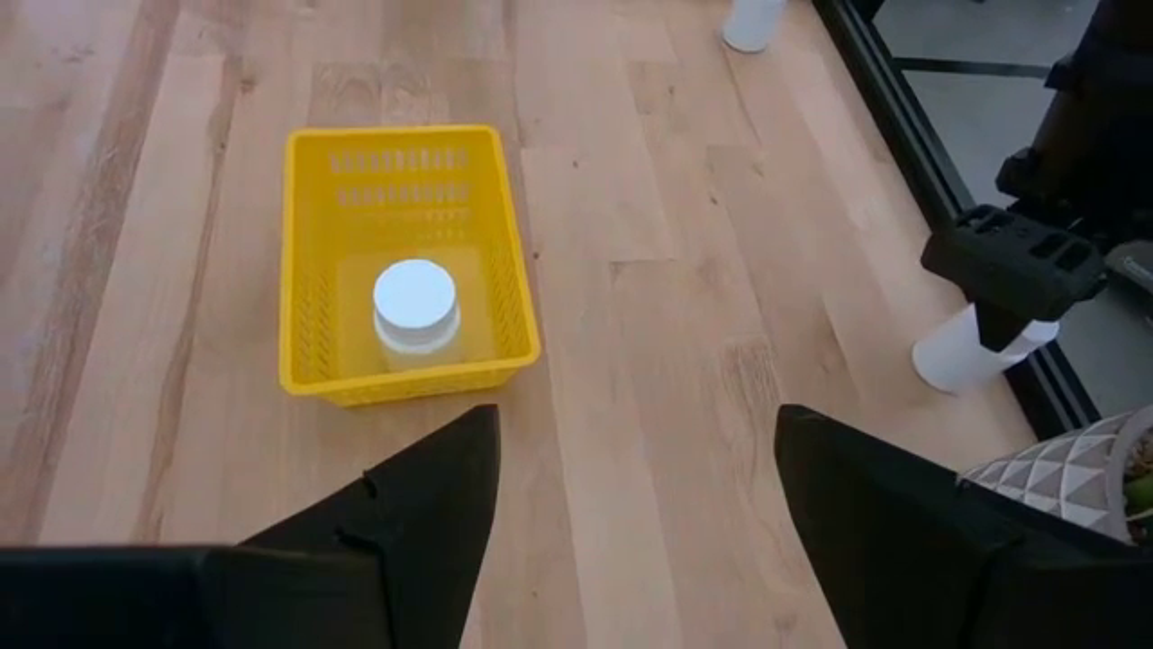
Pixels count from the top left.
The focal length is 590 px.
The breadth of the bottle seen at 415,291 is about 35 millimeters.
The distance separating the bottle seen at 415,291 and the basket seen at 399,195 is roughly 113 millimeters.
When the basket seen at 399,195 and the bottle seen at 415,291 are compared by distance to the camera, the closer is the bottle.
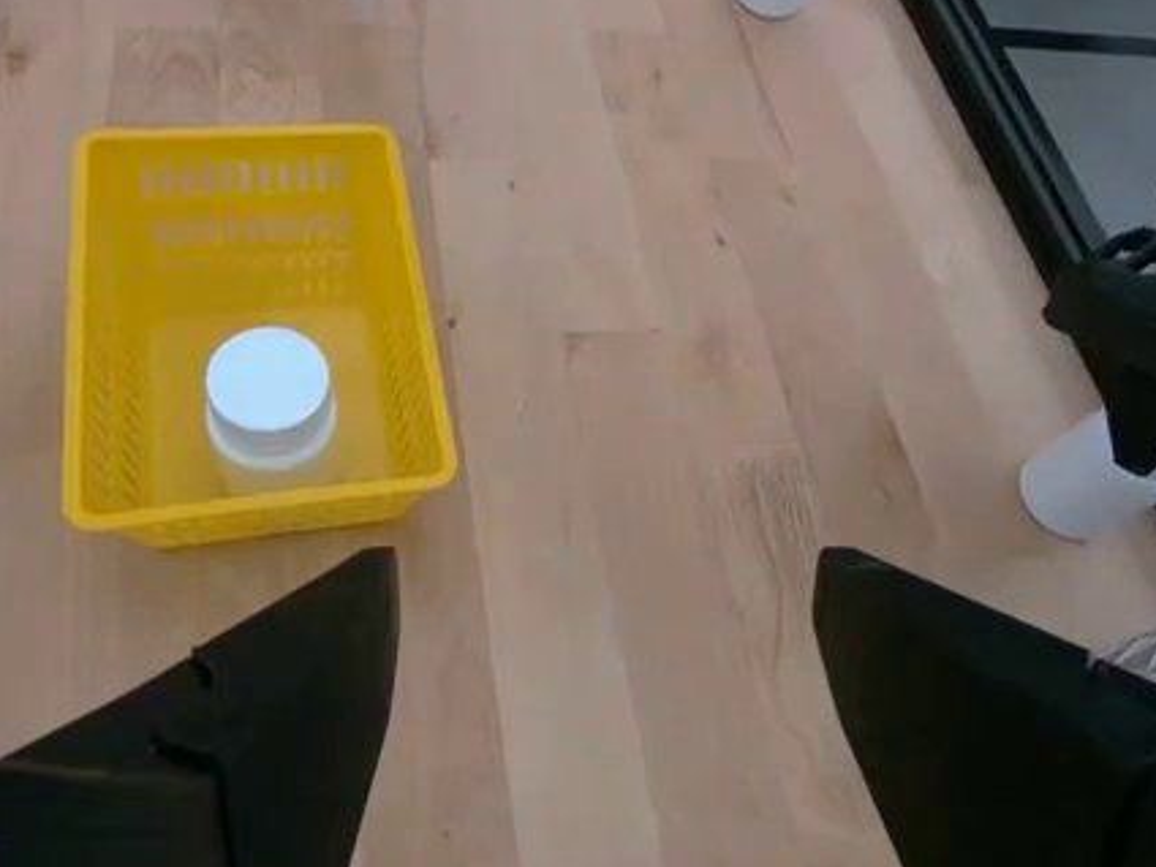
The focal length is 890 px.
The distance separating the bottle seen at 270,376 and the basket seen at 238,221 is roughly 114 millimeters.
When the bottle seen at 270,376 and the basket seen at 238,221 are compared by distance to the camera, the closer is the bottle.
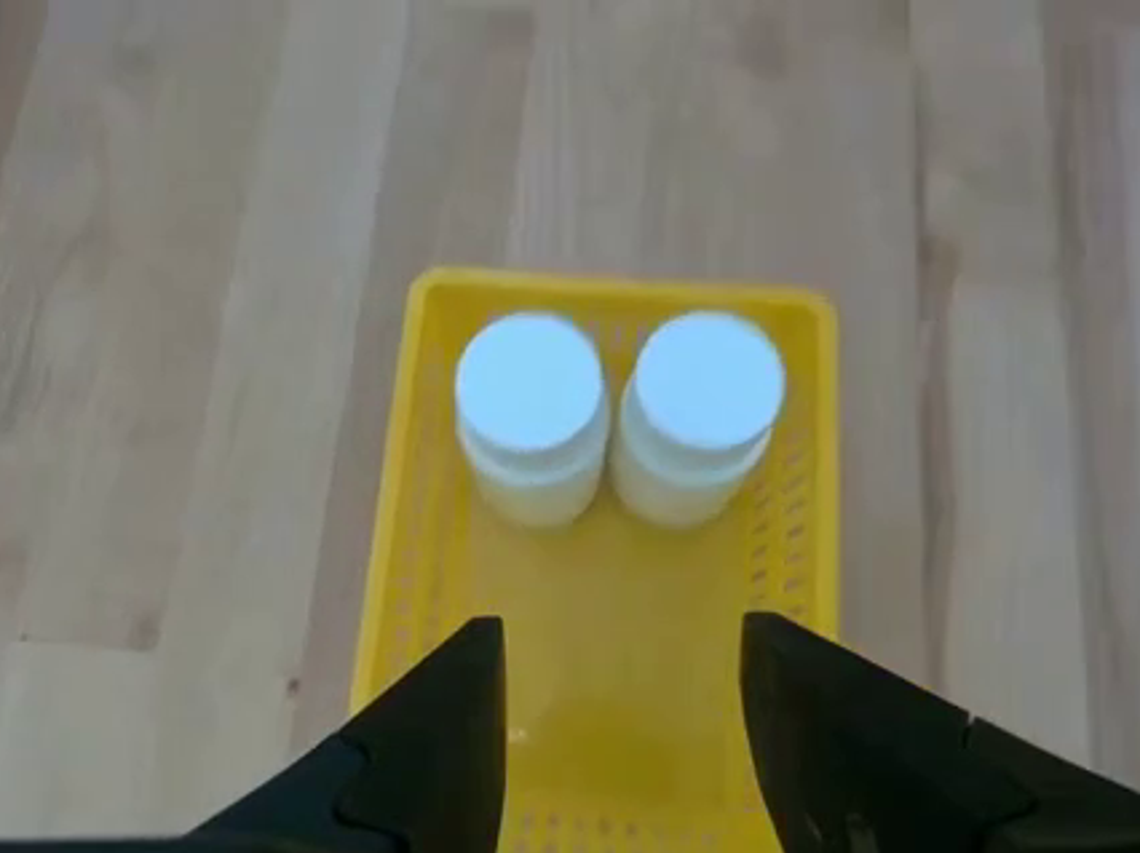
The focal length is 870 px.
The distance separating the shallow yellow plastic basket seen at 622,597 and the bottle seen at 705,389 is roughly 84 millimeters.
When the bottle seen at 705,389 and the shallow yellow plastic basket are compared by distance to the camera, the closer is the bottle.
